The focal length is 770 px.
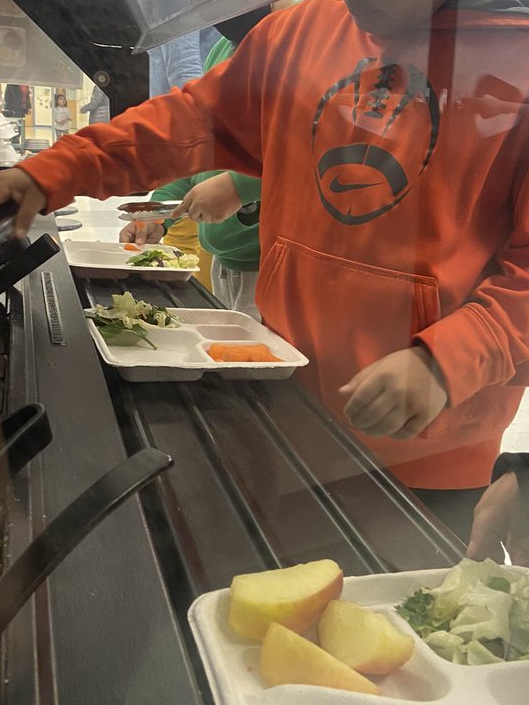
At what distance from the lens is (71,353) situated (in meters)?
0.89

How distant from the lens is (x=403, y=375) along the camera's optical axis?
0.60 m

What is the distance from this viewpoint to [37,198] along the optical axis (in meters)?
0.76

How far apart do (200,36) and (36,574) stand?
577 millimetres

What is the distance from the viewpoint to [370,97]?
0.60 meters

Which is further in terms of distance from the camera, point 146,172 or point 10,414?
point 146,172

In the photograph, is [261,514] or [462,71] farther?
[261,514]

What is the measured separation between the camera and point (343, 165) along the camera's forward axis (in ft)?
2.08

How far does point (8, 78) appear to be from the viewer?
0.80m

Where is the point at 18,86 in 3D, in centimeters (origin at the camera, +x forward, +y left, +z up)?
(78, 25, 27)

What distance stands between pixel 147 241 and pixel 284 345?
0.53m

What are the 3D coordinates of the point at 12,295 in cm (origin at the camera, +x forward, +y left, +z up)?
(106, 34, 8)

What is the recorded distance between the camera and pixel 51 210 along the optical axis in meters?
0.79

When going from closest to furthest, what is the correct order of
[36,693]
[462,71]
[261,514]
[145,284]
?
[36,693], [462,71], [261,514], [145,284]

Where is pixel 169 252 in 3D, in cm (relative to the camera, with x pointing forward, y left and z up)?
(140, 17, 18)

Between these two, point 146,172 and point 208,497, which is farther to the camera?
point 146,172

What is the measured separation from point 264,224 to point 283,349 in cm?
15

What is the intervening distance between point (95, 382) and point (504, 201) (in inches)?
18.1

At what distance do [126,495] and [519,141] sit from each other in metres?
0.33

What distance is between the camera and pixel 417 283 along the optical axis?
1.96 feet

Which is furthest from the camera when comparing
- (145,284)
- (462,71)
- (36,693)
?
(145,284)

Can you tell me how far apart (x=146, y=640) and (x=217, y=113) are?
0.56 m

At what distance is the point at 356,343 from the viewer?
0.71 meters
